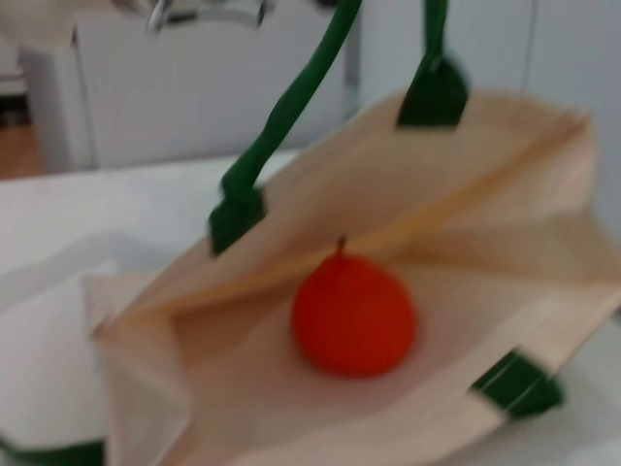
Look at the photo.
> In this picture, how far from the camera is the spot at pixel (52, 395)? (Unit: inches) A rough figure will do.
Roughly 15 inches from the viewpoint.
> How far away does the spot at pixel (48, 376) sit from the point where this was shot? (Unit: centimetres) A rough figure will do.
It's 41 centimetres away.
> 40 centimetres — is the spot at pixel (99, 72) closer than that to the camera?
no
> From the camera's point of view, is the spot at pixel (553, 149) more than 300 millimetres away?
yes
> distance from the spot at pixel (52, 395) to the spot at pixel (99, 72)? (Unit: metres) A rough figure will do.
Somewhere around 0.56 metres.
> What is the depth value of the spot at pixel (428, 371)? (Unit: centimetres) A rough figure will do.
It's about 39 centimetres away.
